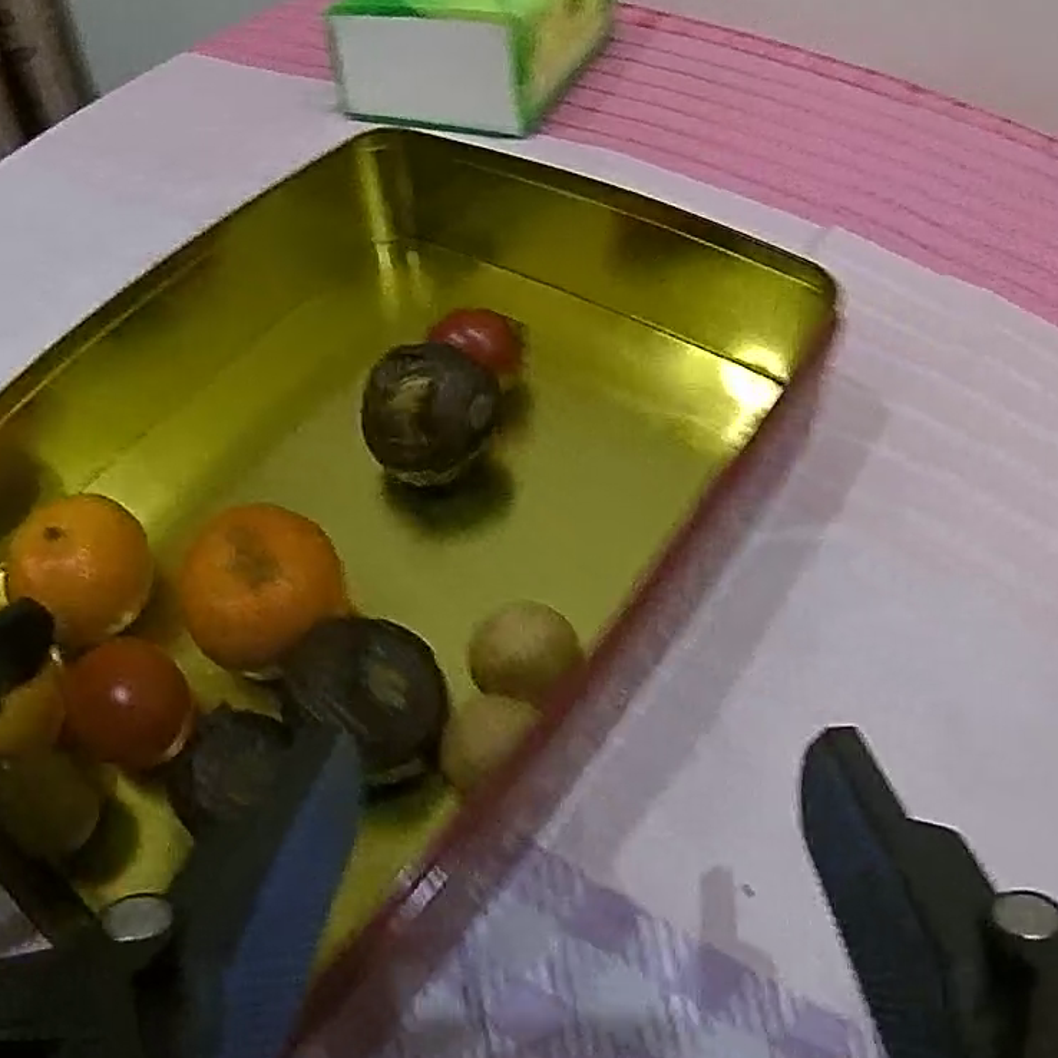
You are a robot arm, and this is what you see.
Prompt: From the camera's view, to catch the dark fruit at (427, 404) before it topples sideways into the orange fruit at (78, 554), put the support on its left or right side?
Response: left

Prompt: If the dark fruit at (427, 404) and the orange fruit at (78, 554) were accidentally swapped, on which side of the orange fruit at (78, 554) would the dark fruit at (427, 404) then be, left or right?
Response: left

